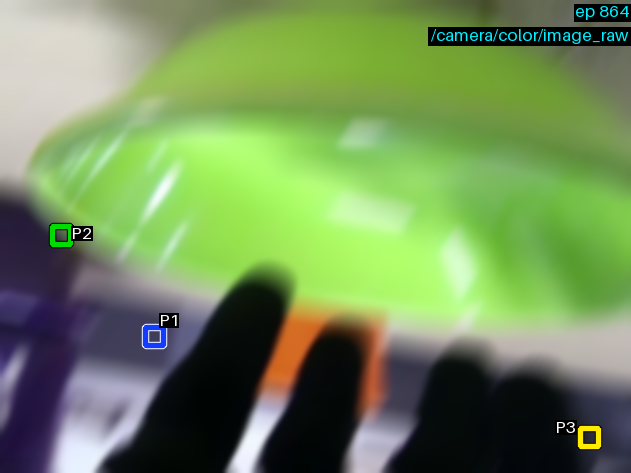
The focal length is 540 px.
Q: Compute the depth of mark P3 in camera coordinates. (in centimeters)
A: 72.8
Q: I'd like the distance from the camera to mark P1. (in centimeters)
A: 69.2
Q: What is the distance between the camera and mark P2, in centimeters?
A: 30.5
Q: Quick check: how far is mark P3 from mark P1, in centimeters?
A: 56.6
